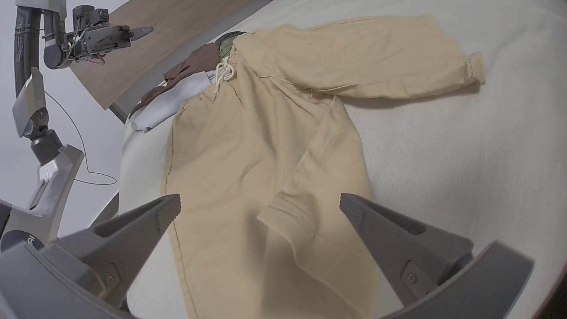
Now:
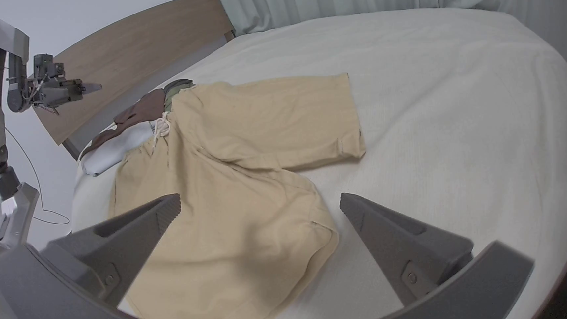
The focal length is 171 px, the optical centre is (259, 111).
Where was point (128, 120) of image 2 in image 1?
[181, 74]
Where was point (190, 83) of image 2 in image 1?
[244, 33]
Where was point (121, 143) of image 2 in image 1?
[175, 95]
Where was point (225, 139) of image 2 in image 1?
[319, 67]
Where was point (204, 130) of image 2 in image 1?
[288, 61]
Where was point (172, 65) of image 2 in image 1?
[218, 25]
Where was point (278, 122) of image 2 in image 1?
[374, 53]
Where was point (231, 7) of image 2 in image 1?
out of view
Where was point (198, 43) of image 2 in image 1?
[243, 2]
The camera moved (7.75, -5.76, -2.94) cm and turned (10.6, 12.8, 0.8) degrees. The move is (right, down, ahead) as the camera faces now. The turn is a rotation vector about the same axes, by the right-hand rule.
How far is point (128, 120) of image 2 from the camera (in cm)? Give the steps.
Match in image 1: (181, 74)
Lens distortion: too large to triangulate
Depth by eye ≈ 49.3 cm
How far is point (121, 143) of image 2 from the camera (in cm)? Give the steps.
Match in image 1: (175, 95)
Lens distortion: too large to triangulate
Depth by eye ≈ 41.5 cm
